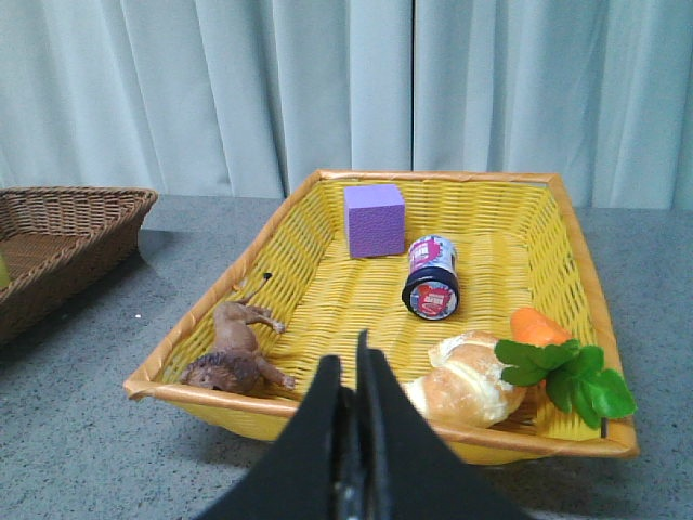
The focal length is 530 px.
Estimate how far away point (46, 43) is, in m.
0.80
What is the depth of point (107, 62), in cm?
78.7
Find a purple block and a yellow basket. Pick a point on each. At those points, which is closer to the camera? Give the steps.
Purple block: pixel (374, 206), depth ≈ 54.8 cm
Yellow basket: pixel (511, 224), depth ≈ 60.9 cm
Depths: 54.8 < 60.9
Closer: purple block
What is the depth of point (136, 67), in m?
0.76
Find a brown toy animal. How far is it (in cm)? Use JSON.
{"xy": [234, 363], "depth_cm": 36.0}
